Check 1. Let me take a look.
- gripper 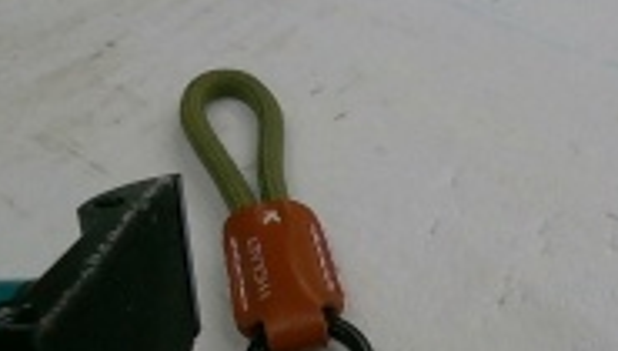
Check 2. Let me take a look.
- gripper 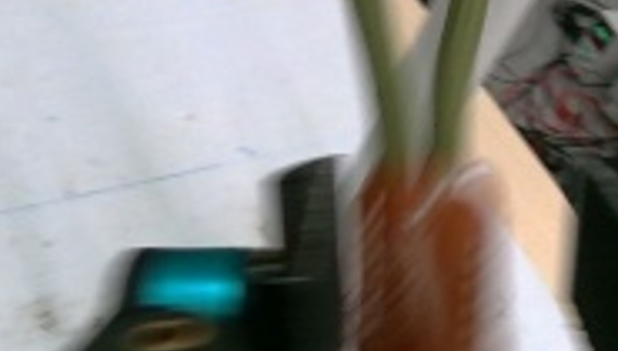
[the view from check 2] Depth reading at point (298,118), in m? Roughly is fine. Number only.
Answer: 0.39
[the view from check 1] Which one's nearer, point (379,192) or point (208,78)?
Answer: point (379,192)
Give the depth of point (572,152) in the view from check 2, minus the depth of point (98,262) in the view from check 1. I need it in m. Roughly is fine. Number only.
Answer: 1.38
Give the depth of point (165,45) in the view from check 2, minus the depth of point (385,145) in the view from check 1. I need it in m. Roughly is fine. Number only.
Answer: 0.19
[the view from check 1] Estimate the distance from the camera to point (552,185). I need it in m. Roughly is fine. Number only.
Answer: 0.19
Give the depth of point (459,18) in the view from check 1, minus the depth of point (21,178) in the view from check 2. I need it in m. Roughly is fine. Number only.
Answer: -0.07
